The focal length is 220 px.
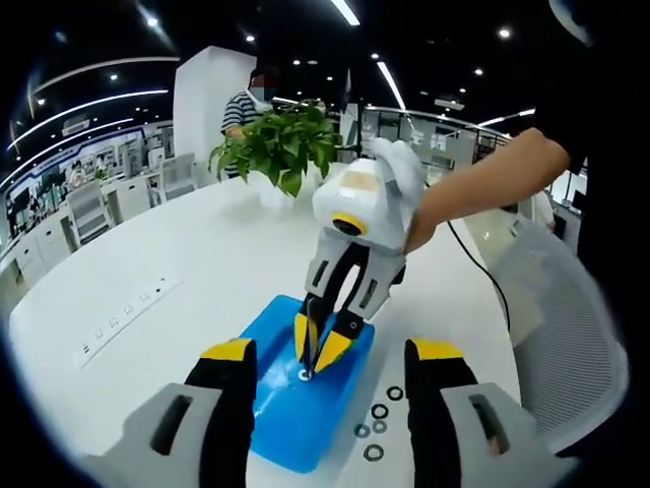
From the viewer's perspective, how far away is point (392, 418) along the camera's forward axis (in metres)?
0.159

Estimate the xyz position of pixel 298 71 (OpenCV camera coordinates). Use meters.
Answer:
(-0.676, -3.706, 3.458)

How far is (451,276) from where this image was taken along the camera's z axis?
381mm

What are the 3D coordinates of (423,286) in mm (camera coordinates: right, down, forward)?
(167, 74, 355)

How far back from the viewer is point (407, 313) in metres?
0.297

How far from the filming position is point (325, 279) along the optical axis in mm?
198

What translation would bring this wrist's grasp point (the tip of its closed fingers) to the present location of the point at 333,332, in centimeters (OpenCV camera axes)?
(0.0, 1.7, 5.9)

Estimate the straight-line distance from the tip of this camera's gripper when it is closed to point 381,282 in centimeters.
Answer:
7.8

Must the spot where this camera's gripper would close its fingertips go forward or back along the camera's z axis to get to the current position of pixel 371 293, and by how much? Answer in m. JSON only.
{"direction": "forward", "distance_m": 0.062}

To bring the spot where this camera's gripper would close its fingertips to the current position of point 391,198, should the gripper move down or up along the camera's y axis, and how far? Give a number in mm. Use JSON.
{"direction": "up", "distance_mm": 90}

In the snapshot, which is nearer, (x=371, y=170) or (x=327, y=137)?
(x=371, y=170)

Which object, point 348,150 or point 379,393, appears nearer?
point 379,393

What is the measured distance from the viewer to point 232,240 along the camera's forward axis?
0.472 metres

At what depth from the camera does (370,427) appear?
0.151 m

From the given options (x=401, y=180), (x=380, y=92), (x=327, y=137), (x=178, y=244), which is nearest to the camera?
(x=401, y=180)

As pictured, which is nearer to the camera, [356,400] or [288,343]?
[356,400]

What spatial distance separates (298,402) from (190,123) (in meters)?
3.437

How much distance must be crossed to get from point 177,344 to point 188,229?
40.6 cm

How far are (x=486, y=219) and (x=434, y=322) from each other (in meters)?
3.899

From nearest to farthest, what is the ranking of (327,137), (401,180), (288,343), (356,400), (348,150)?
1. (401,180)
2. (356,400)
3. (288,343)
4. (327,137)
5. (348,150)

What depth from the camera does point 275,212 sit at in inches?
24.81

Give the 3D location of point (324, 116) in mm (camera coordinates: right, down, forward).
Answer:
(-16, -400, 584)

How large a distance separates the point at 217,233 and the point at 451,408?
56.9 centimetres

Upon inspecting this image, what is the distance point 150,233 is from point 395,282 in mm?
685

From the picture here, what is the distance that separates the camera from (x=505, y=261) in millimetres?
360

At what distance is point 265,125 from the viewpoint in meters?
0.523

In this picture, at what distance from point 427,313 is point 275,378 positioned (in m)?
0.234
